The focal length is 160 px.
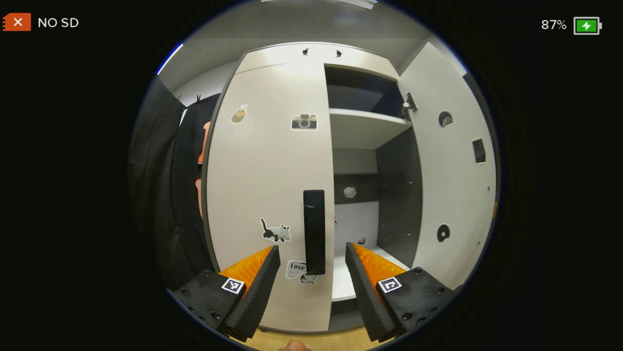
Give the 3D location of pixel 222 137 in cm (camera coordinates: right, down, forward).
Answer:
(-17.8, -9.2, 26.7)

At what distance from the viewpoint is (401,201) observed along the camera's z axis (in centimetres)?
40.5

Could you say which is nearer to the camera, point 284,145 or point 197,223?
point 284,145

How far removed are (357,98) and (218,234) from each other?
1.922 feet

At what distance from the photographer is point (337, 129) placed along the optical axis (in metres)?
0.39

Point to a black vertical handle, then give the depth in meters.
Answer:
(314,231), 0.210 meters

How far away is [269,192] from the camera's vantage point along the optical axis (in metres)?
0.25

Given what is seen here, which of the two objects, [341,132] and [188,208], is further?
[188,208]

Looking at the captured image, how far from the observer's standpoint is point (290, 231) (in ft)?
0.79

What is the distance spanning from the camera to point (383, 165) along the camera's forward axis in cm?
51.5

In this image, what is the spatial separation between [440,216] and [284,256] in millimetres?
318

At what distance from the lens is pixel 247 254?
0.24 metres

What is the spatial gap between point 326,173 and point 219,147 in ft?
0.71

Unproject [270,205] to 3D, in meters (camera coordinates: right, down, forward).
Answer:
(-0.066, 0.053, 0.246)

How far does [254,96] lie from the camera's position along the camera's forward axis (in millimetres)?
275

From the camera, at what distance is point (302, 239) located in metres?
0.24

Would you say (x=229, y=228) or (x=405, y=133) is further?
(x=405, y=133)

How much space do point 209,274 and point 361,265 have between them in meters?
0.11
